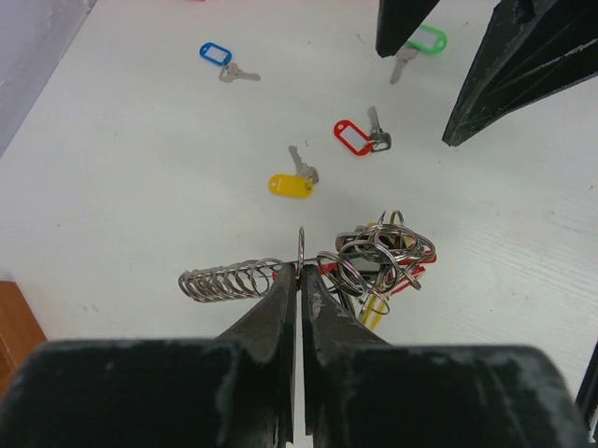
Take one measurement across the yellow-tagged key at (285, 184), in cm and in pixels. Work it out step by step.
Actual size ≈ 4.9 cm
Edge pixels: (269, 182), (313, 189)
Apparent size = sqrt((313 - 269)^2 + (189 - 182)^2) = 45 px
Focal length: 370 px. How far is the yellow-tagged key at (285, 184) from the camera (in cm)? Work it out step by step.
Depth = focal length * actual size / apparent size = 370 * 4.9 / 45 = 40.3 cm
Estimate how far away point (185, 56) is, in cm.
45.8
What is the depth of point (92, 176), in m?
0.446
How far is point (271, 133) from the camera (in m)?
0.405
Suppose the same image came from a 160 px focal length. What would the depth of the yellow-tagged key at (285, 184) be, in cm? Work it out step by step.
Depth = focal length * actual size / apparent size = 160 * 4.9 / 45 = 17.4 cm
